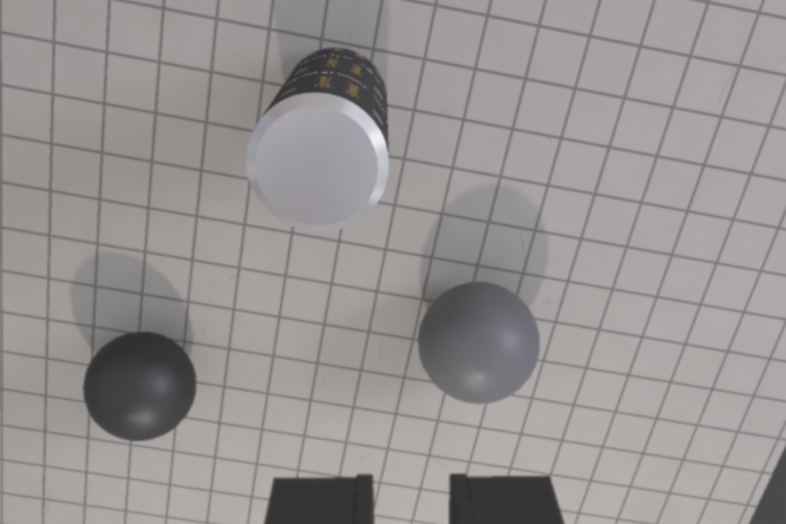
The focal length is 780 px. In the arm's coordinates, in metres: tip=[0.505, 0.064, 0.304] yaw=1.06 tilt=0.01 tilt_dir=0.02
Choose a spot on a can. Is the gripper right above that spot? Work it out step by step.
Can: at (322, 143)
Where the gripper would land: (390, 89)
Offset right in the image: about -0.026 m
Offset up in the image: about 0.005 m (measured in the arm's xy plane; from this camera angle, the point appears below the landing spot)
Image right, in the arm's axes = (cos(yaw), sin(yaw)) = (cos(1.06), sin(1.06)) = (0.489, 0.872)
Image up, in the arm's axes = (-sin(yaw), cos(yaw)) = (-0.872, 0.489)
Move = offset right * image right + offset up * image up = -0.026 * (0.489, 0.872) + 0.005 * (-0.872, 0.489) = (-0.017, -0.020) m
Target = tip + move = (0.505, 0.064) + (-0.017, -0.020) = (0.488, 0.044) m
Length of the move = sqrt((-0.017)^2 + (-0.020)^2) = 0.026 m
Lined up (within 0.02 m)? 0.026 >= 0.02, so no
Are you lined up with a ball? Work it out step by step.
Ball: at (478, 342)
Where the gripper would land: (390, 89)
Offset right in the image: about 0.044 m
Offset up in the image: about -0.117 m
Image right, in the arm's axes = (cos(yaw), sin(yaw)) = (cos(1.06), sin(1.06)) = (0.489, 0.872)
Image up, in the arm's axes = (-sin(yaw), cos(yaw)) = (-0.872, 0.489)
Move = offset right * image right + offset up * image up = 0.044 * (0.489, 0.872) + (-0.117) * (-0.872, 0.489) = (0.124, -0.019) m
Target = tip + move = (0.505, 0.064) + (0.124, -0.019) = (0.629, 0.045) m
Length of the move = sqrt(0.124^2 + (-0.019)^2) = 0.125 m
Lined up (within 0.02 m)? 0.125 >= 0.02, so no
